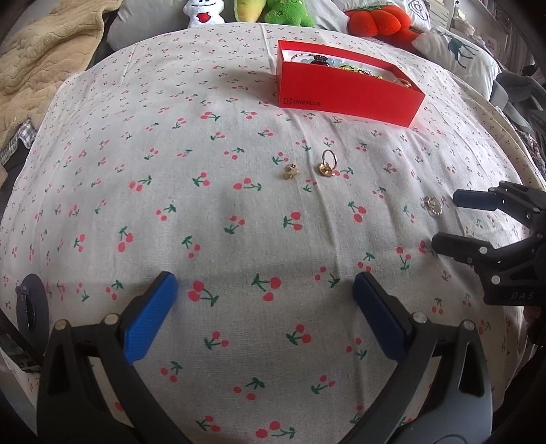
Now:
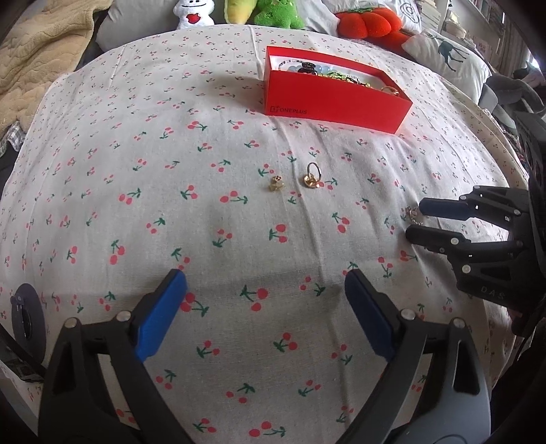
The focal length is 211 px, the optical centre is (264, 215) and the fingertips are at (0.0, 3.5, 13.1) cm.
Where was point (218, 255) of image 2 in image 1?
[230, 242]
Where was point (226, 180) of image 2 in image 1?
[239, 167]
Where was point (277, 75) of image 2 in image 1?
[289, 66]
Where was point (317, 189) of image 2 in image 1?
[333, 178]
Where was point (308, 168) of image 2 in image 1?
[323, 157]
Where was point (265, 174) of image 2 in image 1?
[280, 162]
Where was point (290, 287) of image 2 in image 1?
[304, 276]
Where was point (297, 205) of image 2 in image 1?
[312, 193]
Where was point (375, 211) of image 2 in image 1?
[392, 201]
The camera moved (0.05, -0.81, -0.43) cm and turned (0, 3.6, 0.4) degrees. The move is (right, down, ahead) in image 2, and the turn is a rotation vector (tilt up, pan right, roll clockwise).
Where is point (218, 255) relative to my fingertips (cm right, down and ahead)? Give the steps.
In image 1: (230, 242)
Lens distortion: too large to triangulate
Depth by eye: about 12.1 cm
Right of the camera = (x - centre x) * depth / focal length = (218 - 264) * 12.1 / 211 = -2.6 cm
Down from the camera = (y - centre y) * depth / focal length = (255 - 215) * 12.1 / 211 = 2.3 cm
Offset = (right, down, depth) - fingertips = (-2.6, 2.3, 12.1) - (0.0, 3.5, 13.1) = (-2.6, -1.2, -1.0) cm
Is that point where the fingertips would close? maybe
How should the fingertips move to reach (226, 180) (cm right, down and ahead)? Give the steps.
In image 1: (239, 167)
Lens distortion: small
Corrected for the turn = (239, 167) rotated by (0, -3.6, -0.4) degrees = (225, 167)
Parallax in y = 167 - 180 = -13 px
Pixels from centre = 167 - 215 = -48 px
Depth = (focal length * move down - pixels from centre * move ahead) / parallax = (211 * (-0.81) - (-48) * (-0.43)) / (-13) = (-170.91 - 20.64) / (-13) = -191.55 / (-13) = 14.7 cm
Right of the camera = (x - centre x) * depth / focal length = (226 - 264) * 14.7 / 211 = -2.6 cm
Down from the camera = (y - centre y) * depth / focal length = (180 - 215) * 14.7 / 211 = -2.4 cm
Offset = (right, down, depth) - fingertips = (-2.6, -2.4, 14.7) - (0.0, 3.5, 13.1) = (-2.6, -5.9, 1.6) cm
Is that point where the fingertips would close? no
